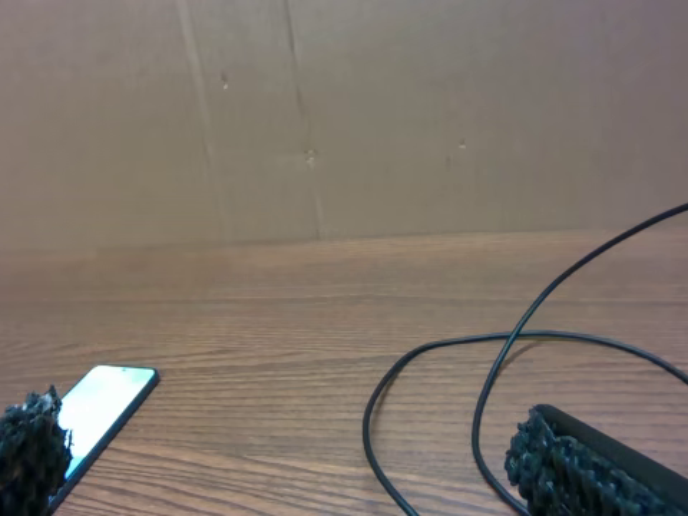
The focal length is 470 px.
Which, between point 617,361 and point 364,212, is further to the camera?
point 364,212

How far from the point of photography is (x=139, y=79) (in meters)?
0.60

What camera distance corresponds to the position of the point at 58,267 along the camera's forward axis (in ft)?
2.24

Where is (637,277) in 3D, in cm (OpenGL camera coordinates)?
(28.0, -1.9, -47.3)

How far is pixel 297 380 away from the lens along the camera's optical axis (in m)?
0.39

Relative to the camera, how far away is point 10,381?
430 millimetres

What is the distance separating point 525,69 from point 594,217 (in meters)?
0.19

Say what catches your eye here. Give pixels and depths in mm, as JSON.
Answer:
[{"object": "brown cardboard wall", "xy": [304, 116], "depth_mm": 587}]

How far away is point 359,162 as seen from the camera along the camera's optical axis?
1.965 feet

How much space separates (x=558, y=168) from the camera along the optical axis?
1.833ft

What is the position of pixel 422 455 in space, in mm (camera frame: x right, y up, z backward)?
(50, -130, -311)

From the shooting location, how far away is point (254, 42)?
0.56 meters

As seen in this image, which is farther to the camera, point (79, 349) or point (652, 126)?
point (652, 126)

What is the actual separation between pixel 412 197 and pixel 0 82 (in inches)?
24.67

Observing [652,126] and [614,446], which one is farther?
[652,126]

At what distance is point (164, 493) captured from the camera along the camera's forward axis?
300 mm

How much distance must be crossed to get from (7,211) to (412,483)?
0.79 m

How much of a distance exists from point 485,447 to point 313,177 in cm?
40.6
